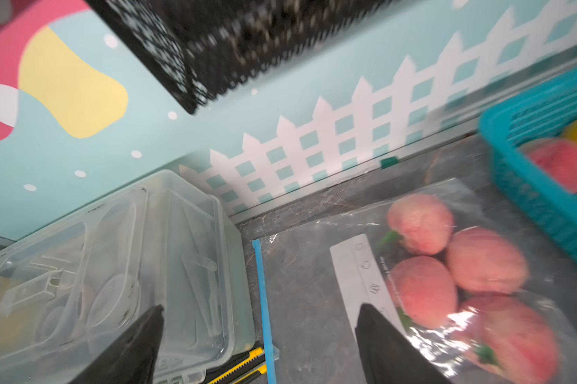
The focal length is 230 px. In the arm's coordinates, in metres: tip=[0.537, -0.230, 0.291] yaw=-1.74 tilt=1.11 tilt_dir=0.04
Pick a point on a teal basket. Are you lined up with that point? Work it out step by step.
Teal basket: at (510, 121)
Going straight down, the gripper lands at: (339, 345)
Error right in the picture ≈ 0.260 m
Error up in the picture ≈ 0.215 m
Picture right, in the arm's axes = (cos(yaw), sin(yaw)) = (cos(-1.74), sin(-1.74)) = (-0.168, -0.986)
Picture up, in the arm's axes = (-sin(yaw), cos(yaw)) = (0.986, -0.168)
Move = error right × picture right + error up × picture up = 0.260 × (-0.168, -0.986) + 0.215 × (0.986, -0.168) = (0.168, -0.292) m
New position = tip + move = (0.537, -0.230) + (0.168, -0.292) = (0.705, -0.522) m
Length of the move = √(0.168² + (-0.292)²) = 0.337 m
Lined up (within 0.02 m)? 0.337 ≥ 0.02, so no
